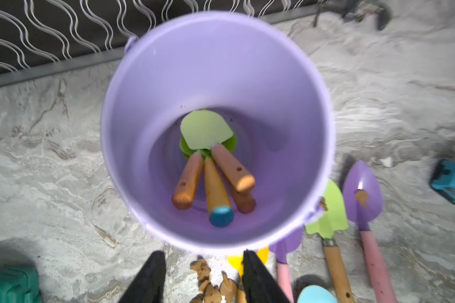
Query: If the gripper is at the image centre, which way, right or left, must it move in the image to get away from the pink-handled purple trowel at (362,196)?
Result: Left.
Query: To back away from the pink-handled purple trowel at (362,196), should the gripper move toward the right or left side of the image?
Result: Left.
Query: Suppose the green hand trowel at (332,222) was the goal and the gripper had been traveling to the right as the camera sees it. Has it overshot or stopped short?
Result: Stopped short.
